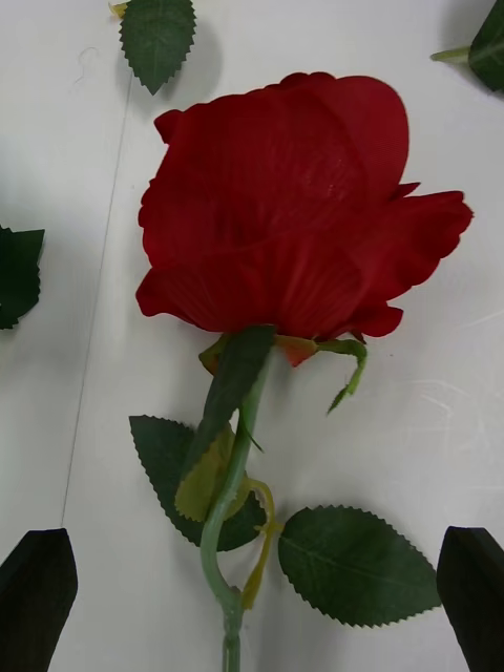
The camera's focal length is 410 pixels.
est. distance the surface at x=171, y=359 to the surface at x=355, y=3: 16 cm.
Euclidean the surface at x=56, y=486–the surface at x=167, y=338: 7 cm.
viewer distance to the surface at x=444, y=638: 13 cm.
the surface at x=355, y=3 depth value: 16 cm.
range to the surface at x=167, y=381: 15 cm.
